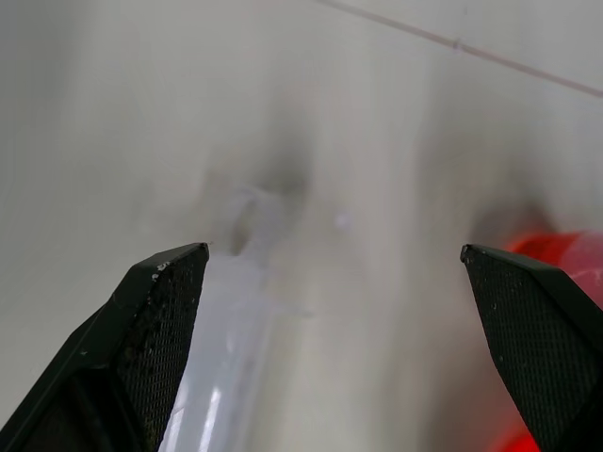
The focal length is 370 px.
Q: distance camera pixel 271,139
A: 0.155 m.
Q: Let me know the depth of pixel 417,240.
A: Estimated at 0.171 m.
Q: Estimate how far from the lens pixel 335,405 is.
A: Looks like 0.154 m.
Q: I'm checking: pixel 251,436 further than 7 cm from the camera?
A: yep
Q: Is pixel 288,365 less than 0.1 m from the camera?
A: nope
